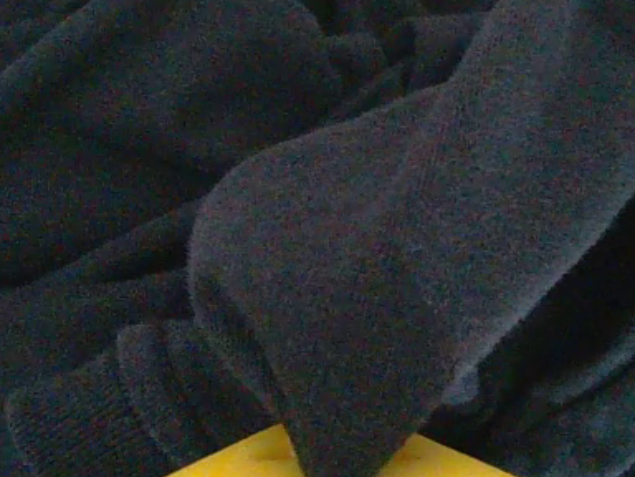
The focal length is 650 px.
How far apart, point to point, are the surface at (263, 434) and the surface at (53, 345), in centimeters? 8.2 cm or so.
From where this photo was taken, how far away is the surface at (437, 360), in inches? Close to 3.0 in.
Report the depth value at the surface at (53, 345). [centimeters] That's 14.7 cm.
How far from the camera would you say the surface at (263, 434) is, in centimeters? Its depth is about 8.4 cm.
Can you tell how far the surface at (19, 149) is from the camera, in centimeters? It's about 15.1 cm away.
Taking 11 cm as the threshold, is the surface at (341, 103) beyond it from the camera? Yes.
